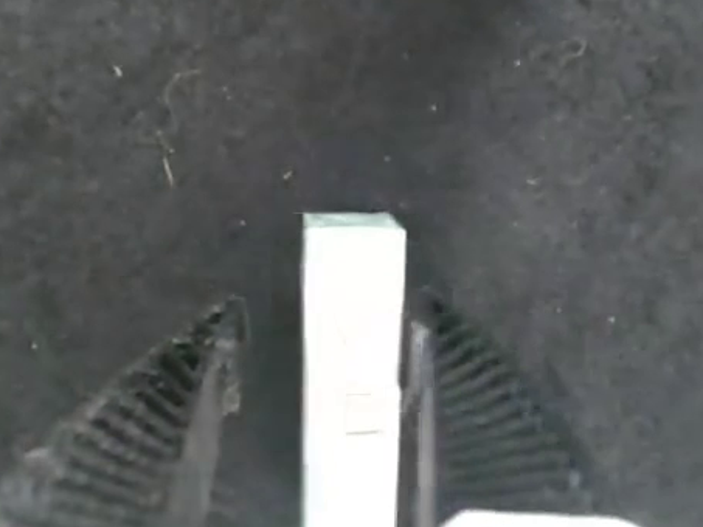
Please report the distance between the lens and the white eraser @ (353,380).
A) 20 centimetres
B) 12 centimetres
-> B) 12 centimetres
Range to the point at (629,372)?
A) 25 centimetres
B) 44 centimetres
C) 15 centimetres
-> C) 15 centimetres
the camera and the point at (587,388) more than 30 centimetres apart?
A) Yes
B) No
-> B) No
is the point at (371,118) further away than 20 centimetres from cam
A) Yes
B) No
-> B) No
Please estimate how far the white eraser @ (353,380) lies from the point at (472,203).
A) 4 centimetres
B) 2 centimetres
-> A) 4 centimetres
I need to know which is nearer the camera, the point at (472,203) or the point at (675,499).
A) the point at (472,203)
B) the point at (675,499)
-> A) the point at (472,203)
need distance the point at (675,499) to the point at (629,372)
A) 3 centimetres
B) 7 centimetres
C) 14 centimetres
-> A) 3 centimetres
